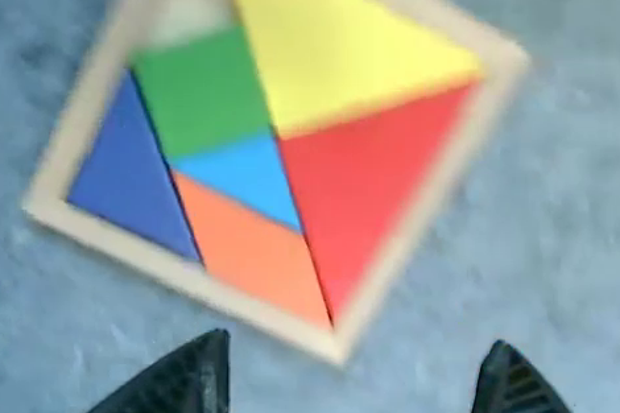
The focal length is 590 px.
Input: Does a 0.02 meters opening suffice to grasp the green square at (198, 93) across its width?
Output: no
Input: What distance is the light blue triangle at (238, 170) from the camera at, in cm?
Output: It's about 18.9 centimeters away.
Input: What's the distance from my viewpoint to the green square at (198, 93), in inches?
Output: Roughly 7.2 inches.
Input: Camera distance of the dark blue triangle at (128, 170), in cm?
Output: 19.0 centimeters, roughly.
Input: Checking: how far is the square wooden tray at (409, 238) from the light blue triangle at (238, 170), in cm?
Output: Just about 6.0 centimeters.
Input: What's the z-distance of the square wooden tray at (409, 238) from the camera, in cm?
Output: Around 19.6 centimeters.
